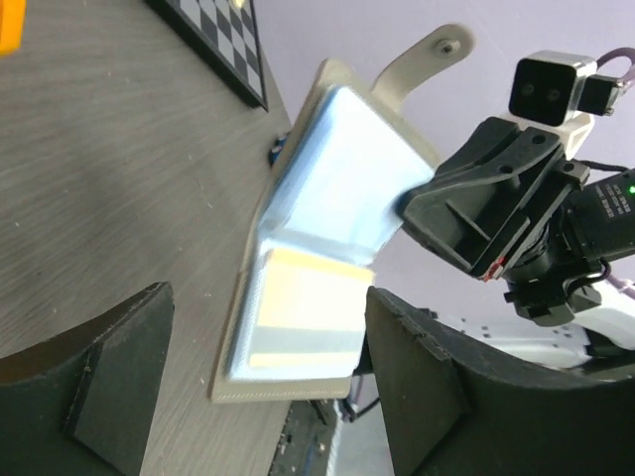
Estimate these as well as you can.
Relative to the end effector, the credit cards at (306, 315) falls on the right.
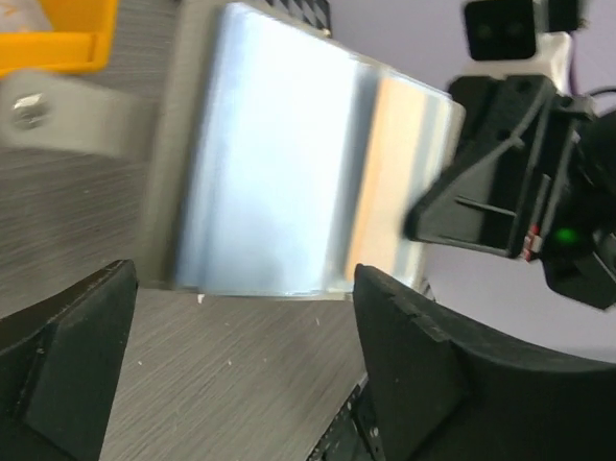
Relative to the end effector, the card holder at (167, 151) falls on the left.
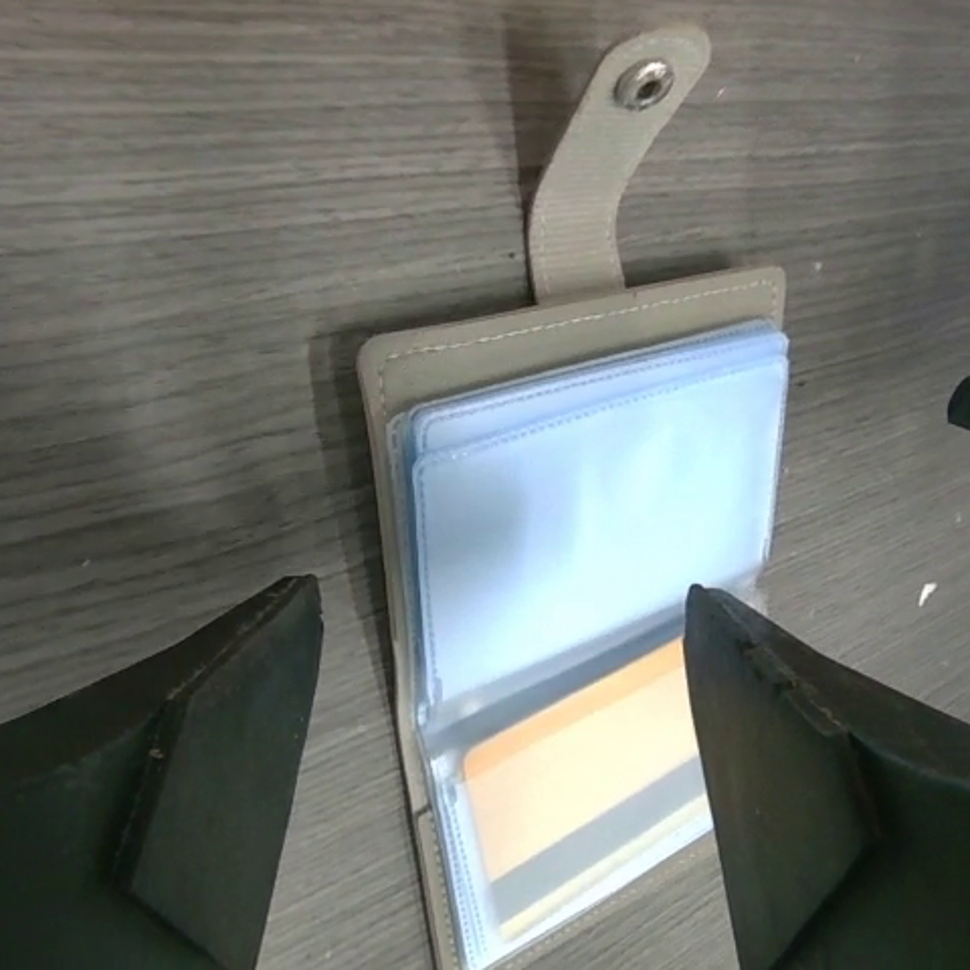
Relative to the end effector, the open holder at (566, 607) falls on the right.
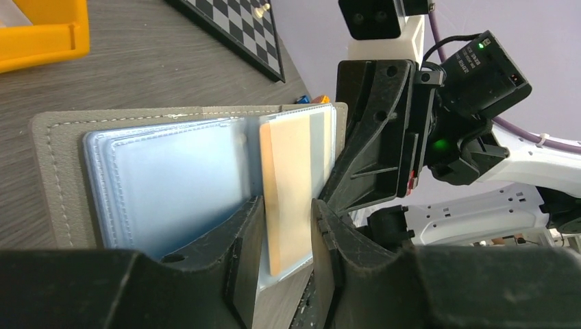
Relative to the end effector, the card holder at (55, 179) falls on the left.
